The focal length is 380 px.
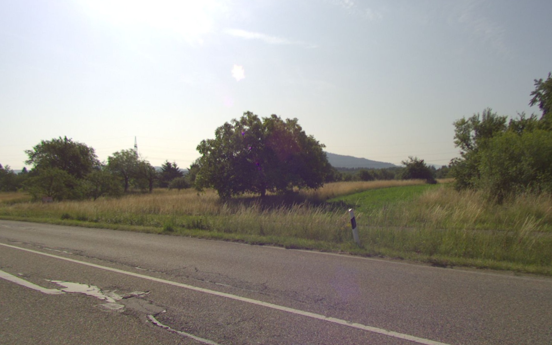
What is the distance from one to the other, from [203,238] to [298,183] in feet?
60.8

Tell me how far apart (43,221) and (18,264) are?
1438 centimetres

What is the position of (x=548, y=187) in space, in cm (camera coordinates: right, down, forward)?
(1150, 60, 1647)

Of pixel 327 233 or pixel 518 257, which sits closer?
pixel 518 257

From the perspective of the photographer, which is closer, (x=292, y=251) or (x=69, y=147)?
(x=292, y=251)

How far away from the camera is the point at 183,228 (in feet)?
51.4

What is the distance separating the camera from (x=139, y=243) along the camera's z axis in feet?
37.4

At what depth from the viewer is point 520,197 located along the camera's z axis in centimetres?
1835

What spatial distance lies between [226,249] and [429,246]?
5.14 m

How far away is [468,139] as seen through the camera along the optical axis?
2777cm

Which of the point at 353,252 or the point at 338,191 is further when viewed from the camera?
the point at 338,191

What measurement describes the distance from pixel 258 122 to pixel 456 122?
15.8 meters

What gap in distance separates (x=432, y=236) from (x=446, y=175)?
2143 cm

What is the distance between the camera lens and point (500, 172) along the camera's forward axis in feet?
68.2

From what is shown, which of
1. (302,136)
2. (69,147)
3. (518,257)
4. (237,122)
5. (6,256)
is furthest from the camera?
(69,147)

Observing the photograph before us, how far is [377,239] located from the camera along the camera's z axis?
35.2 ft

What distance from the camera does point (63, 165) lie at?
5953cm

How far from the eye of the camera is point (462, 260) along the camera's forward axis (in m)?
7.29

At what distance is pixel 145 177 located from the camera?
6240 cm

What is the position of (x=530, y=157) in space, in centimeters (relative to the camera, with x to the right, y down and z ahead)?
(1165, -68, 1795)

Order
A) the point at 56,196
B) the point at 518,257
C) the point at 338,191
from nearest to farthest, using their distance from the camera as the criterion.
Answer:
the point at 518,257
the point at 338,191
the point at 56,196

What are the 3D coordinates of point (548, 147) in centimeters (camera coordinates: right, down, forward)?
(1241, -111, 1787)

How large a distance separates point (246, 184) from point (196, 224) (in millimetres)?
15807
